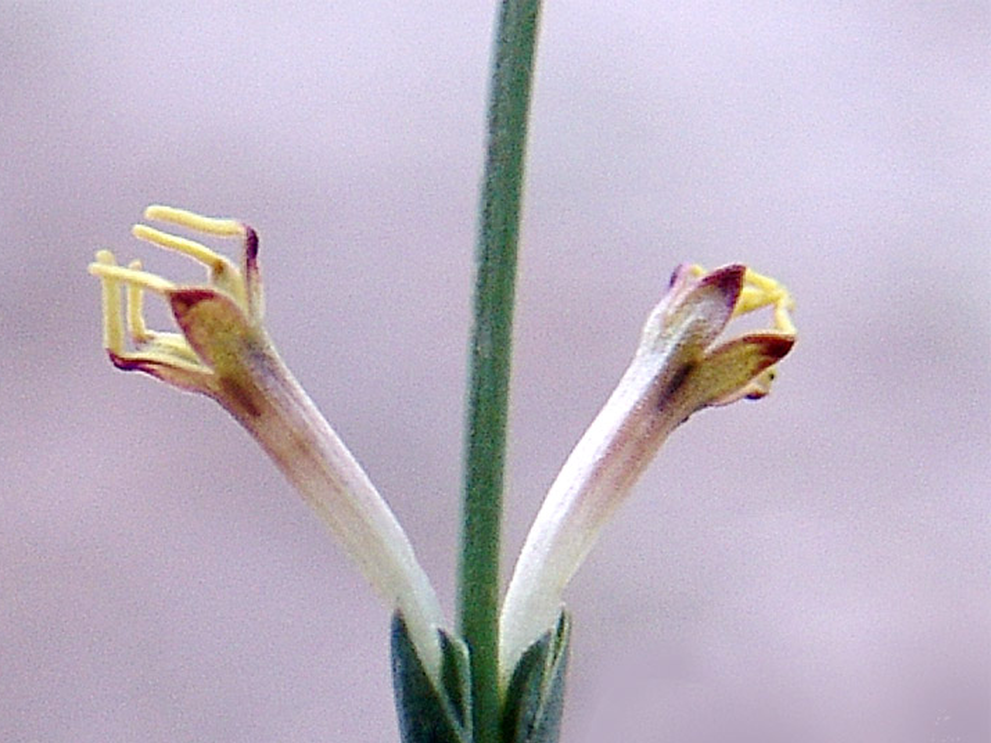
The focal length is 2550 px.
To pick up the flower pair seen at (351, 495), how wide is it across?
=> 1.5 centimetres
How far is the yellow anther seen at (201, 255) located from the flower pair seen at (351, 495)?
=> 0.7 centimetres
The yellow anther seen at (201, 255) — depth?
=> 5.9 centimetres
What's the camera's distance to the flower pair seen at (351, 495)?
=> 6.0 centimetres
